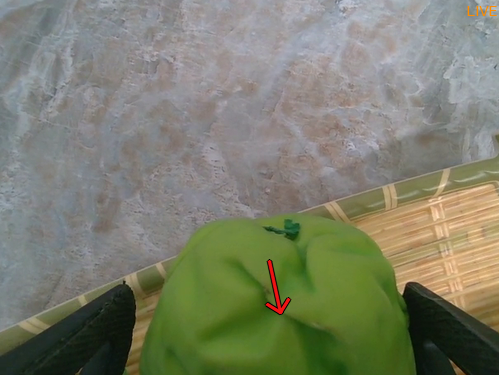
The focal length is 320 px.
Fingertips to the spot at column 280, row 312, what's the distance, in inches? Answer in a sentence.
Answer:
The straight-line distance between the gripper tips and the spot at column 280, row 312 is 1.5 inches.
